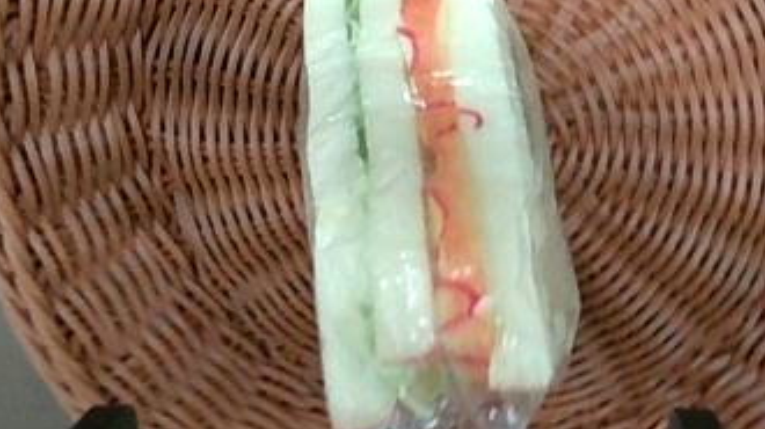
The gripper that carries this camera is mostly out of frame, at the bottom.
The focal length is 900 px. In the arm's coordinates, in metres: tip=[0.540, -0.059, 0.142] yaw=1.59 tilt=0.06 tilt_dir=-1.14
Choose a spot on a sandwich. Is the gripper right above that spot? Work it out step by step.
Sandwich: at (425, 175)
Going straight down, the gripper lands at: (421, 377)
Offset right in the image ≈ 0.000 m
Offset up in the image ≈ 0.037 m
Image right, in the arm's axes = (cos(yaw), sin(yaw)) = (cos(1.59), sin(1.59)) = (-0.019, 1.000)
Image up, in the arm's axes = (-sin(yaw), cos(yaw)) = (-1.000, -0.019)
Move = offset right · image right + offset up · image up = 0.000 · (-0.019, 1.000) + 0.037 · (-1.000, -0.019) = (-0.037, -0.001) m
New position = tip + move = (0.540, -0.059) + (-0.037, -0.001) = (0.503, -0.060) m
Distance to move = √((-0.037)² + (-0.001)²) = 0.037 m
Lined up (within 0.02 m)? 0.037 ≥ 0.02, so no
